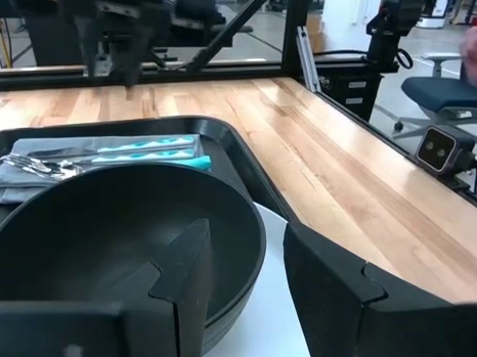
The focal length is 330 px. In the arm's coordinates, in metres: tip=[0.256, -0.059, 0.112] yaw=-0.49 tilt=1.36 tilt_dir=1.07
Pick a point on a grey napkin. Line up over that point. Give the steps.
Grey napkin: at (20, 179)
Going straight down, the gripper lands: below the image
Gap right in the image ~ -0.213 m
Gap up in the image ~ 0.207 m
Image right, in the arm's axes = (cos(yaw), sin(yaw)) = (cos(-0.49), sin(-0.49)) = (0.882, -0.471)
Image up, in the arm's axes = (-sin(yaw), cos(yaw)) = (0.471, 0.882)
Move = gap right * image right + gap up * image up = -0.213 * (0.882, -0.471) + 0.207 * (0.471, 0.882) = (-0.090, 0.283) m
Target = tip + move = (0.256, -0.059) + (-0.090, 0.283) = (0.166, 0.224) m
Distance to move = sqrt((-0.090)**2 + 0.283**2) = 0.297 m
Lined up already (within 0.02 m)? 0.297 >= 0.02, so no
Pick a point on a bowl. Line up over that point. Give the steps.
Bowl: at (124, 234)
Going straight down, the gripper lands: below the image
Gap right in the image ~ -0.083 m
Gap up in the image ~ 0.117 m
Image right, in the arm's axes = (cos(yaw), sin(yaw)) = (cos(-0.49), sin(-0.49)) = (0.882, -0.471)
Image up, in the arm's axes = (-sin(yaw), cos(yaw)) = (0.471, 0.882)
Move = gap right * image right + gap up * image up = -0.083 * (0.882, -0.471) + 0.117 * (0.471, 0.882) = (-0.018, 0.142) m
Target = tip + move = (0.256, -0.059) + (-0.018, 0.142) = (0.238, 0.083) m
Distance to move = sqrt((-0.018)**2 + 0.142**2) = 0.143 m
Lined up already (within 0.02 m)? 0.143 >= 0.02, so no
